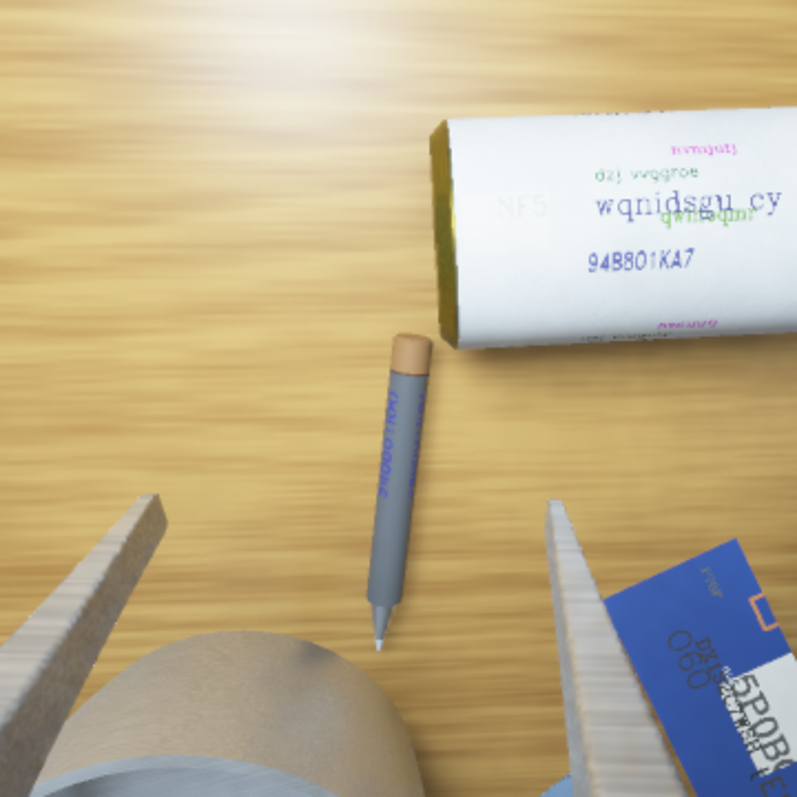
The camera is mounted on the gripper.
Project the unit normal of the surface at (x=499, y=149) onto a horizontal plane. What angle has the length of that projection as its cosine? 46°
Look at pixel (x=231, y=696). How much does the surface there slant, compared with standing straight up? 6°
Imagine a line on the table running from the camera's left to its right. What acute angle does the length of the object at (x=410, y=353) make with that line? 84°
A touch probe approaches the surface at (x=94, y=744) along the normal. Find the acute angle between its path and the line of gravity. 87°
